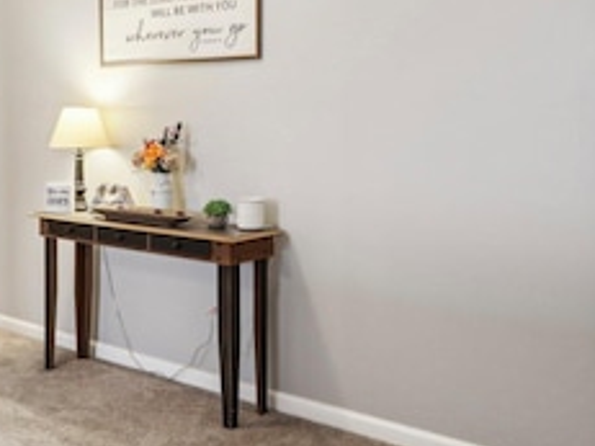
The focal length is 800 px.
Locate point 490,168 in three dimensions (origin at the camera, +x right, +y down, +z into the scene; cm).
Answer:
(63, -19, 264)

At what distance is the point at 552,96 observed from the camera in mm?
2492

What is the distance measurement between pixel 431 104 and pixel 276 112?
26.8 inches

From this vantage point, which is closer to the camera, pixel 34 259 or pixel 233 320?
pixel 233 320

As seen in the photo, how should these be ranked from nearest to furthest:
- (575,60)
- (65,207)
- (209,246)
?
(575,60), (209,246), (65,207)

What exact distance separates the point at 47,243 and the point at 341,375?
1540mm

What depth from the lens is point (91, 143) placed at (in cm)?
360

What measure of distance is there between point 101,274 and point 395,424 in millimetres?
1618

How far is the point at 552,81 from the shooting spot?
97.8 inches

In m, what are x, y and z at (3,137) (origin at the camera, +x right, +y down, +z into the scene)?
(-1.60, -0.47, 4.23)

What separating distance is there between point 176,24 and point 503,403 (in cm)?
198

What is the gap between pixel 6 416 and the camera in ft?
10.2

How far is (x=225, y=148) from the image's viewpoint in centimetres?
333

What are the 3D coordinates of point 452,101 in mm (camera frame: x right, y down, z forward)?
(516, -415, 2682)

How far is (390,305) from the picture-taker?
293 centimetres

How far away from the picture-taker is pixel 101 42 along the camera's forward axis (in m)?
3.70

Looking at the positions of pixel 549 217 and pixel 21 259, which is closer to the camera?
pixel 549 217

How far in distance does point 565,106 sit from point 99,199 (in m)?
2.16

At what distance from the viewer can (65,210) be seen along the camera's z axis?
12.3 ft

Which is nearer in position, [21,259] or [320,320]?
[320,320]

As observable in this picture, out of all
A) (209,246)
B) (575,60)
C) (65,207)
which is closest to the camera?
(575,60)

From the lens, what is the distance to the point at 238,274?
3.02 meters

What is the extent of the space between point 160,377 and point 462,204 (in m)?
1.64
